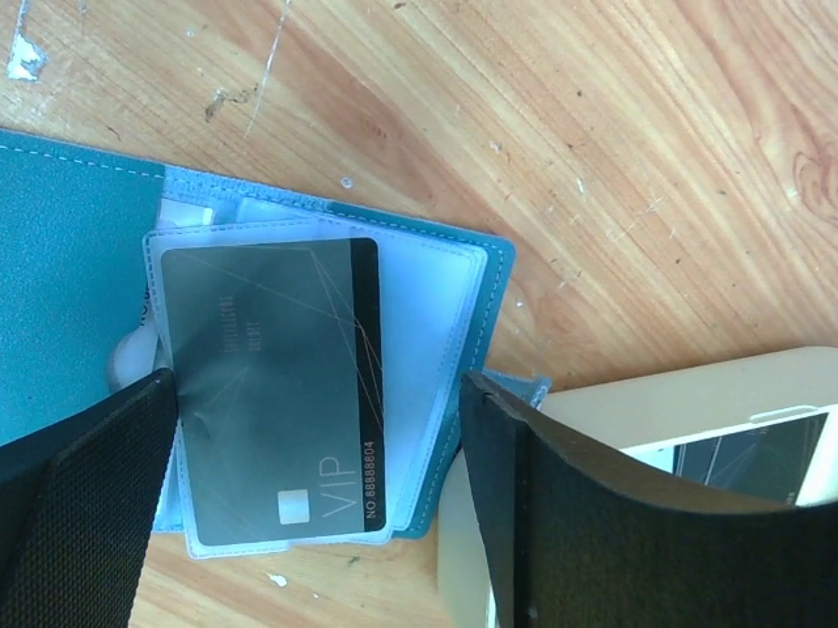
| lateral correction for the blue card holder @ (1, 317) | left 8 centimeters |
| the dark grey credit card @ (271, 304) lateral side vs the fingertips | left |
